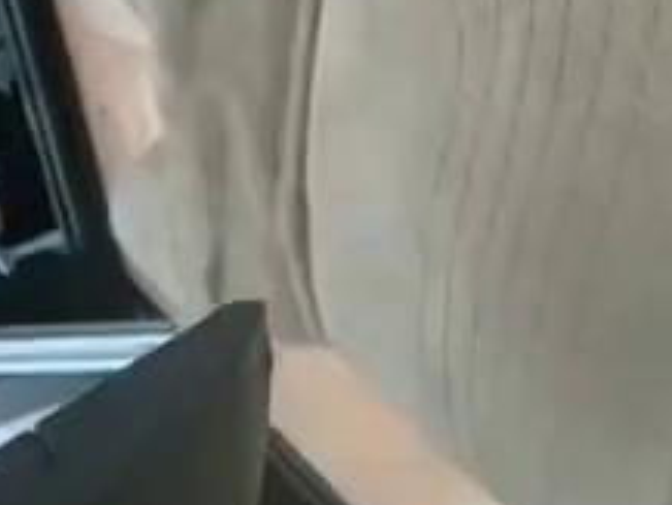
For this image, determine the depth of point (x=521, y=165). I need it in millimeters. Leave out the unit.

124

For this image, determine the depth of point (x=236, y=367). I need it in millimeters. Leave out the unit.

89

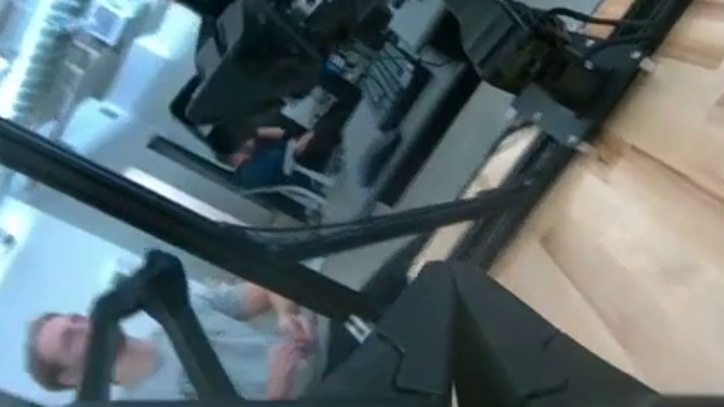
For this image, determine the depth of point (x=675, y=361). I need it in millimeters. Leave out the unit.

376

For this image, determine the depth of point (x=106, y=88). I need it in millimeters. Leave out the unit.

4922

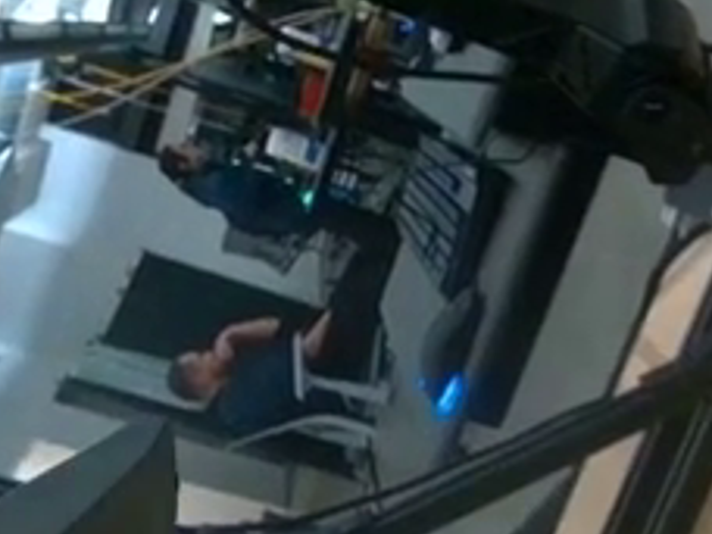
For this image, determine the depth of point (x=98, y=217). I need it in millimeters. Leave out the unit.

5131

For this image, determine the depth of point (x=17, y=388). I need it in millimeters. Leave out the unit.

5207

